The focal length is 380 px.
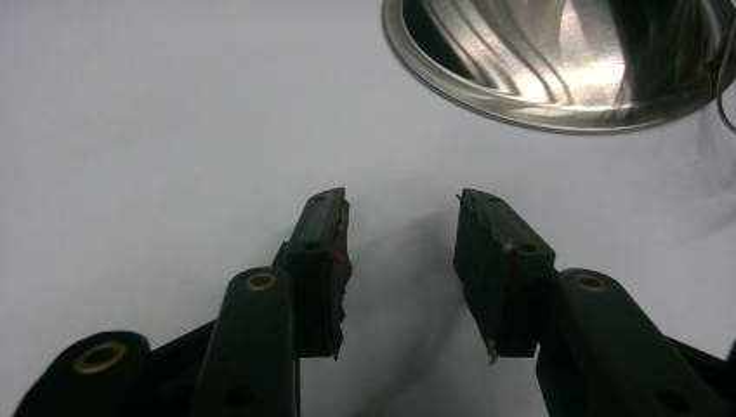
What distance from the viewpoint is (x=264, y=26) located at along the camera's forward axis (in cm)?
17.5

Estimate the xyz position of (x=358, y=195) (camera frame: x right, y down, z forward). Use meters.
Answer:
(-0.003, -0.004, 0.124)

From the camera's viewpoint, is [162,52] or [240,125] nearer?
[240,125]

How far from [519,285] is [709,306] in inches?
2.91

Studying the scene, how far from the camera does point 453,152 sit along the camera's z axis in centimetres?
13.1

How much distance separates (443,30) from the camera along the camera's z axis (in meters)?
0.155

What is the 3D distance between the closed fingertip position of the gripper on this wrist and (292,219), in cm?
3.5

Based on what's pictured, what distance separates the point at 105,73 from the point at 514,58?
17.4 centimetres

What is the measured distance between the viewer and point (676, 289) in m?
0.102

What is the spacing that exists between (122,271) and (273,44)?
0.112 metres

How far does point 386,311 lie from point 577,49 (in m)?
0.124

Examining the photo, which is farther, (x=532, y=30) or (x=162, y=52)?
(x=162, y=52)

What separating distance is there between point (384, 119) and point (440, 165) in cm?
2.9

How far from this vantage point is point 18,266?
118 mm

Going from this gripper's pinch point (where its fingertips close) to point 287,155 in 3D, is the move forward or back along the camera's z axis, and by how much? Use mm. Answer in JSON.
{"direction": "forward", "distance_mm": 23}

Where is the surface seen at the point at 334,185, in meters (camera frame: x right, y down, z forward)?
(-0.011, -0.008, 0.127)

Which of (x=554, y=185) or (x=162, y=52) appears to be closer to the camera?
(x=554, y=185)

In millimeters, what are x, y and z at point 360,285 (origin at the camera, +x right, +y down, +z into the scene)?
(-2, 22, 108)

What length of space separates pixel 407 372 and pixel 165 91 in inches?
5.68

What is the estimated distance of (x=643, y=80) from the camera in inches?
5.41

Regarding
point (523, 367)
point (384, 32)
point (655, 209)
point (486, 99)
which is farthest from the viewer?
point (384, 32)

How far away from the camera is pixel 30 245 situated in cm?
12.2

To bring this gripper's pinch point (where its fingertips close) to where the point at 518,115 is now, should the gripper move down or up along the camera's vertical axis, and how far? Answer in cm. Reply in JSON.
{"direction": "up", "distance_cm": 3.5}

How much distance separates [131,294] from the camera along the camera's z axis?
0.111 m

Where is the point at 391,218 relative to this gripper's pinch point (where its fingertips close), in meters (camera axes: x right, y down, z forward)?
(-0.003, 0.001, 0.008)

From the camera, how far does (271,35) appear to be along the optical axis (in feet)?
0.561

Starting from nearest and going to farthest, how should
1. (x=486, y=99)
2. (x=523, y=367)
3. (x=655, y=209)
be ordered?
1. (x=523, y=367)
2. (x=655, y=209)
3. (x=486, y=99)
